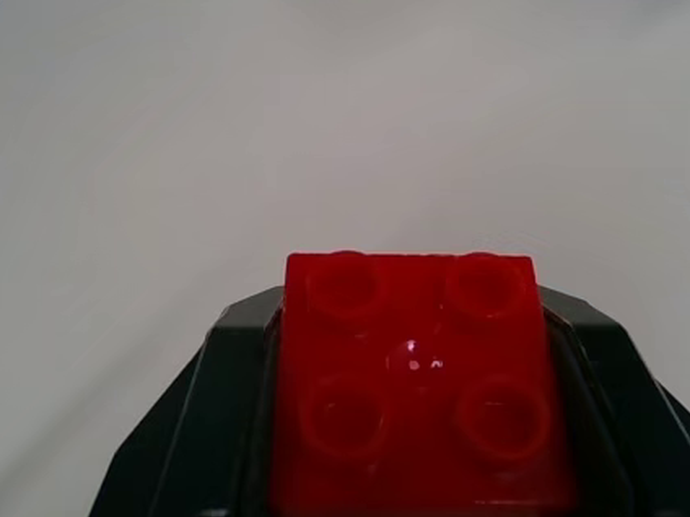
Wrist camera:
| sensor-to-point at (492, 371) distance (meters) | 0.07 |
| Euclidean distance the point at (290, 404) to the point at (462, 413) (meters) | 0.02 |
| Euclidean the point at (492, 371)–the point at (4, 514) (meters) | 0.09 |
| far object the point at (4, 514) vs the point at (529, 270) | point at (4, 514) |
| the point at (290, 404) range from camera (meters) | 0.07 |
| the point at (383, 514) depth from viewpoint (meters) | 0.07 |
